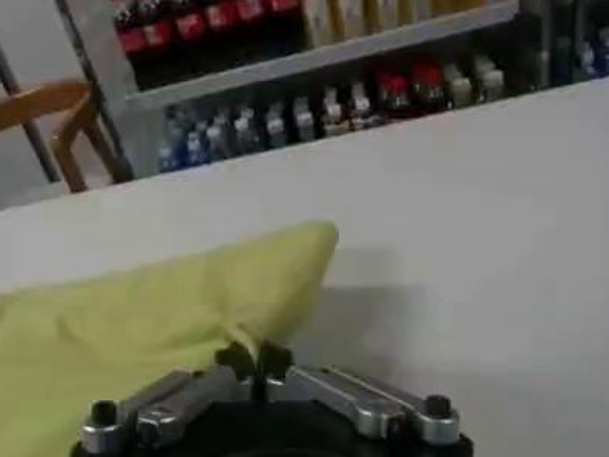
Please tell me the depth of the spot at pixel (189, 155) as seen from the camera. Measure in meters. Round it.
1.29 meters from the camera.
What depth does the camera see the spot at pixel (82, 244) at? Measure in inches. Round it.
I'd say 17 inches.
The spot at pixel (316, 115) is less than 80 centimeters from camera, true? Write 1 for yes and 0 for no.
0
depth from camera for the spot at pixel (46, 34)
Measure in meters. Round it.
Its depth is about 1.69 meters.
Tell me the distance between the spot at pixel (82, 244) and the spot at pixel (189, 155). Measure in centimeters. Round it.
It comes to 89 centimeters.
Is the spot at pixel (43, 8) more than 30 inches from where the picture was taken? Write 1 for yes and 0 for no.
1
